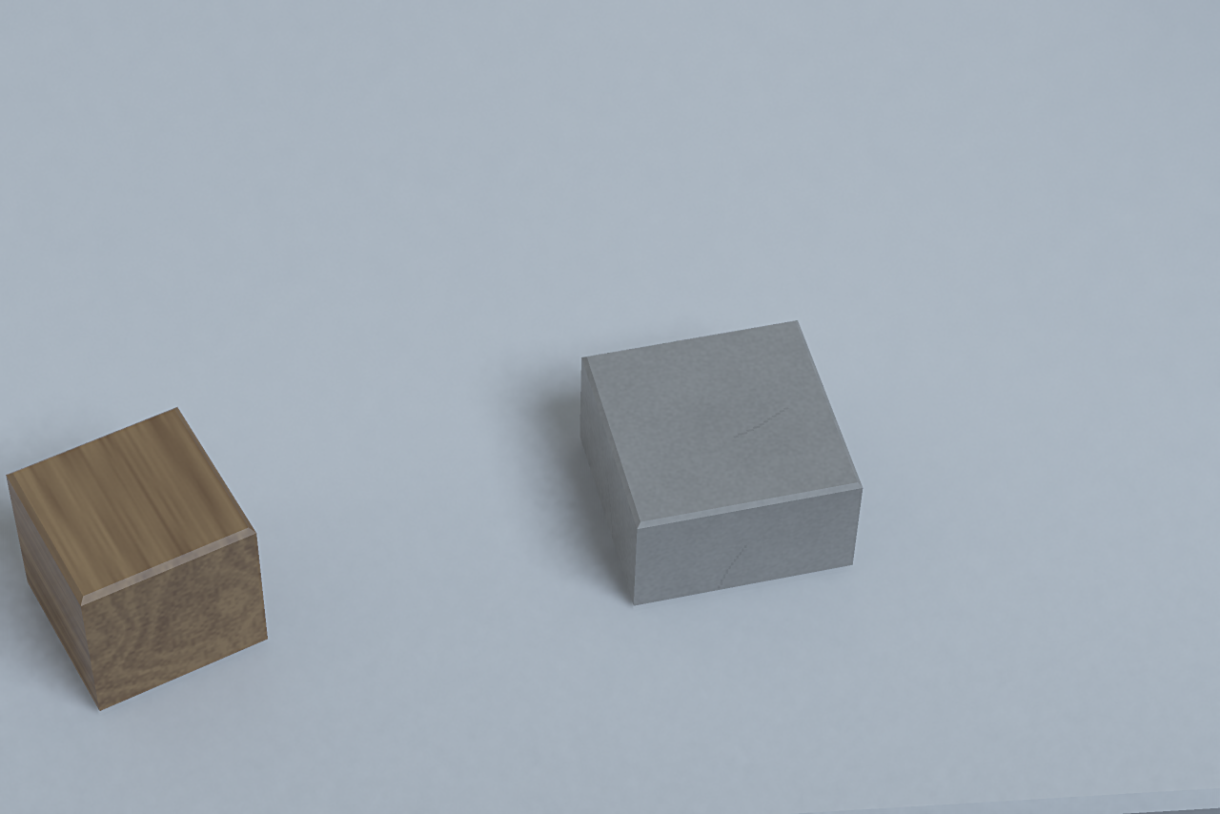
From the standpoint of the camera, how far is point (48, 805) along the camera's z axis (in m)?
0.426

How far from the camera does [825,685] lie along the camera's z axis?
442 millimetres

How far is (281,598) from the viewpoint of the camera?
0.451 meters

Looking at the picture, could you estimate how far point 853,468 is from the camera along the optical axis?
17.49 inches

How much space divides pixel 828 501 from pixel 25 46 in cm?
17.3

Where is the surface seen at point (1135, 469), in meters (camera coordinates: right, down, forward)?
(0.080, 0.010, 0.470)

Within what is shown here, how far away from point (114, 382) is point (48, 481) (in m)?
0.049

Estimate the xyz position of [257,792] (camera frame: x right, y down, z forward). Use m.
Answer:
(-0.049, 0.054, 0.428)

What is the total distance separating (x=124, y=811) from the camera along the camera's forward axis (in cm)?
42.6

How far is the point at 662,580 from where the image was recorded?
1.468 feet

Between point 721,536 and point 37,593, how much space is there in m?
0.099

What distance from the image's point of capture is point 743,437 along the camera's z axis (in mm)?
447

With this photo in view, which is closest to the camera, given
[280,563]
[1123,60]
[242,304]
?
[280,563]

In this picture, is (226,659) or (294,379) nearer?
(226,659)

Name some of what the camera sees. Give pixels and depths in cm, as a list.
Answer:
- cube [139,557]: 42.2 cm

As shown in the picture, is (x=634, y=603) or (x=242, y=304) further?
(x=242, y=304)

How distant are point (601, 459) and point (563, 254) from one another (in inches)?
2.09

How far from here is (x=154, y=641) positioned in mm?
431
